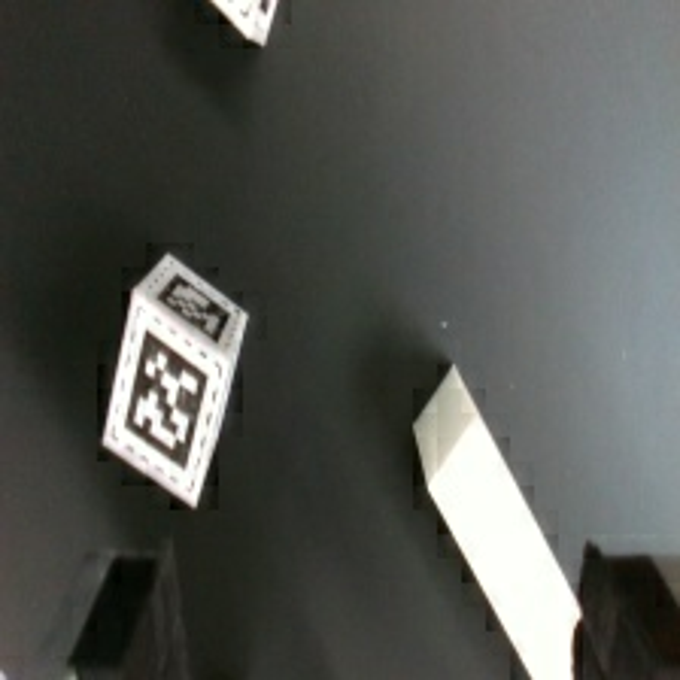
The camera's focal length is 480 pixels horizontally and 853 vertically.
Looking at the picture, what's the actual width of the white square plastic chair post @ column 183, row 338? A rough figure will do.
about 3 cm
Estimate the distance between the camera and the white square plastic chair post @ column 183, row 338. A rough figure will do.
about 15 cm
